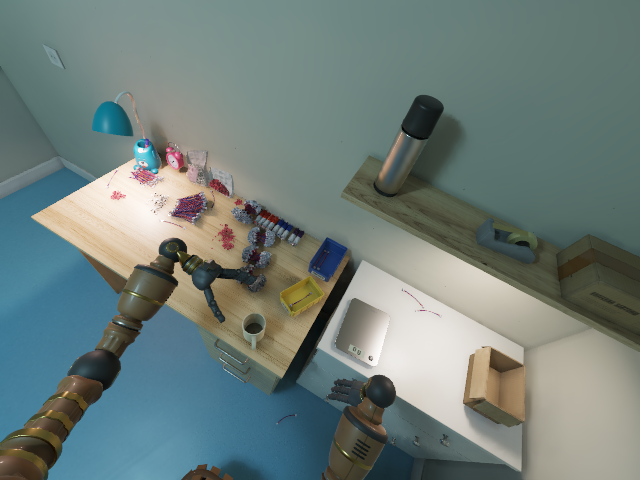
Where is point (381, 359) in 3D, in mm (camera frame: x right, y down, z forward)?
(225, 437, 1019)

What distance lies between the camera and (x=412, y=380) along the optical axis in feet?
3.269

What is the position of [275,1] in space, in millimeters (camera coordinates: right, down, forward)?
(-118, -634, 740)

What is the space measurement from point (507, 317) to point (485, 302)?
0.106m

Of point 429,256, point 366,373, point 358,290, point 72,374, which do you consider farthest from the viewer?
point 358,290

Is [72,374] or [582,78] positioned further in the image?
[72,374]

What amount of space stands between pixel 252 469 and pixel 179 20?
191.5 centimetres

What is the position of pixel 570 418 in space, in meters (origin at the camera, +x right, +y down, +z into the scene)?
(0.788, 0.562, 0.876)

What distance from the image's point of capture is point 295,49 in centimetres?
79.9

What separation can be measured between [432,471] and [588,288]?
124.4 centimetres

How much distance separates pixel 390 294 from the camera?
1189mm

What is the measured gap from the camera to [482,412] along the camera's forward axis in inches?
37.57

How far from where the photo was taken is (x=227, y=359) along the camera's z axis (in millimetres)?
1354

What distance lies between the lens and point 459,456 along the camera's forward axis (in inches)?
43.98

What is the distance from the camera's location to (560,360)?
101.5cm

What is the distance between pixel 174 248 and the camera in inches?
31.43

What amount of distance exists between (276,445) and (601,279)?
60.82 inches

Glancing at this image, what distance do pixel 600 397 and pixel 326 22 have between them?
1316 millimetres

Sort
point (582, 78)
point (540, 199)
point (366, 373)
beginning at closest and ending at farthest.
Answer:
1. point (582, 78)
2. point (540, 199)
3. point (366, 373)

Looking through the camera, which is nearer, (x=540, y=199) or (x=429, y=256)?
(x=540, y=199)

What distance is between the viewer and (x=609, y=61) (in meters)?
0.539

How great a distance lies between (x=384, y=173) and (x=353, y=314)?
574 mm

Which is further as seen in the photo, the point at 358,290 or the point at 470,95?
the point at 358,290
